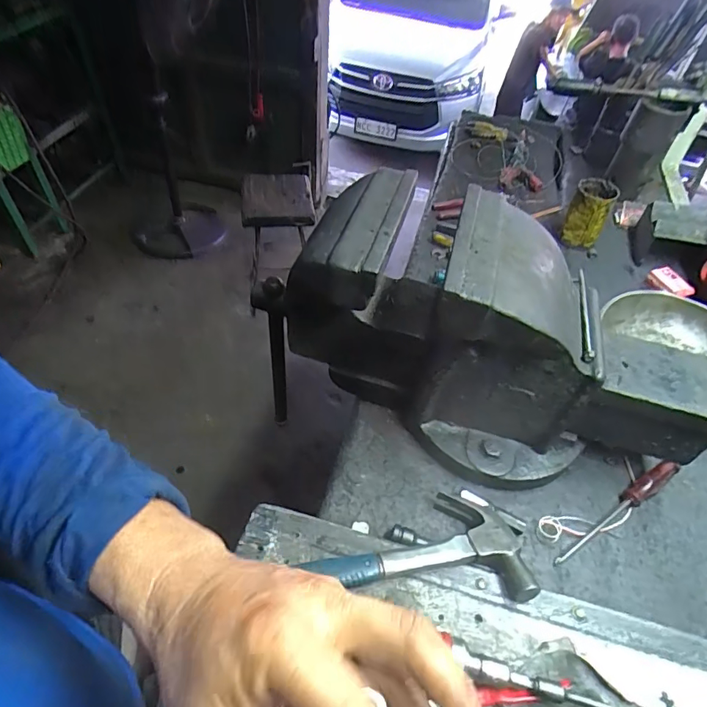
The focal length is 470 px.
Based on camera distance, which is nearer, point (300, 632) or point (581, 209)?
point (300, 632)

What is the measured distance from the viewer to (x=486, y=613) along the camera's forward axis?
475mm

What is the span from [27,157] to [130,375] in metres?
0.876

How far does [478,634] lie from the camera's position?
1.507ft

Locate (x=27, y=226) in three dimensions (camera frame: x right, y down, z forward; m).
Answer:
(-1.440, -0.560, 2.057)

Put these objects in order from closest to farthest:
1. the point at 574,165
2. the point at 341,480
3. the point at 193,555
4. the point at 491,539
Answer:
the point at 193,555 → the point at 491,539 → the point at 341,480 → the point at 574,165

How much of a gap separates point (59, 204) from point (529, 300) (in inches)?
79.08

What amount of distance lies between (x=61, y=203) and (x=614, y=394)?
206.0 cm

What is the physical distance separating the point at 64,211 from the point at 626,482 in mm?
2102

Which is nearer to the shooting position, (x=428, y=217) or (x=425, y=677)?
(x=425, y=677)

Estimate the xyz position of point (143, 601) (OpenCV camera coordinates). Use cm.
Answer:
(-10.5, 12.4, 23.3)

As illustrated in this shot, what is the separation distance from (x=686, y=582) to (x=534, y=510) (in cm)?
18.4

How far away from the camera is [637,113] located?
0.916 metres

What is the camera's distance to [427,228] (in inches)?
39.04

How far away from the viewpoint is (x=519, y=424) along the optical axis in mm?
565

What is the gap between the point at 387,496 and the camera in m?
0.574

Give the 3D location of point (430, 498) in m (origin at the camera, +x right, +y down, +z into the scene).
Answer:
(0.095, 0.178, 0.572)

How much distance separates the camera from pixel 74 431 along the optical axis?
30.7 cm

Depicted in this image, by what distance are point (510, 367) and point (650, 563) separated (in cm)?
30.3

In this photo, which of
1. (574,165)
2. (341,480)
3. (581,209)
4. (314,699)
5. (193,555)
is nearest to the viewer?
(314,699)

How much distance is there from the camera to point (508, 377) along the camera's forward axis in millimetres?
516

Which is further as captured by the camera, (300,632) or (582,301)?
(582,301)

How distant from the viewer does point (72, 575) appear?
0.814ft
